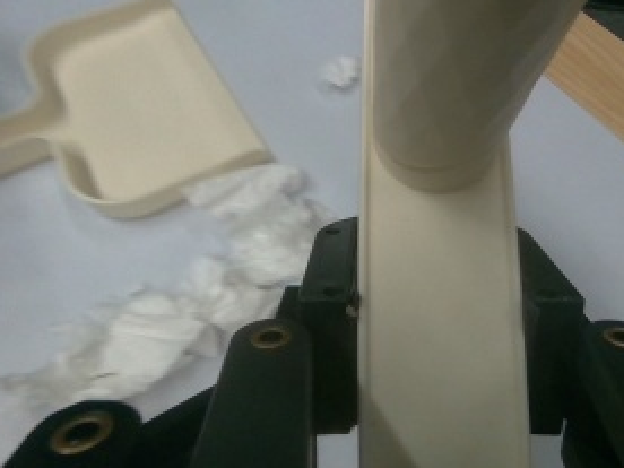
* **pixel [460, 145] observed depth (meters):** 0.07
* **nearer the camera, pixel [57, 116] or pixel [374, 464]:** pixel [374, 464]
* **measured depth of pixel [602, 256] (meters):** 0.24
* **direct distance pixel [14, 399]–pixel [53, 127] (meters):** 0.16
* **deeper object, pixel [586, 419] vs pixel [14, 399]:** pixel [14, 399]
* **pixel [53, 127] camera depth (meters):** 0.32
